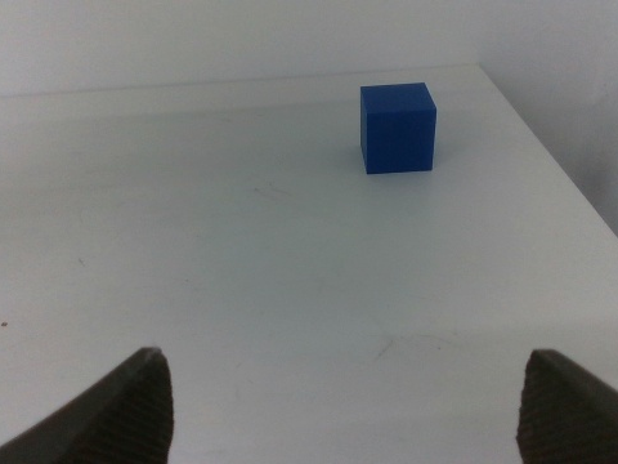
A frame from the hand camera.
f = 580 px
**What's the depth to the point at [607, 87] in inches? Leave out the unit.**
24.3

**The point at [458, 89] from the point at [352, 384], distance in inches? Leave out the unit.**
15.1

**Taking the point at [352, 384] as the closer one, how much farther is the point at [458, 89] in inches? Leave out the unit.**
11.5

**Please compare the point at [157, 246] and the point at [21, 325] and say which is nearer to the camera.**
point at [21, 325]

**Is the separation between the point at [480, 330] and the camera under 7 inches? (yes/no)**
no

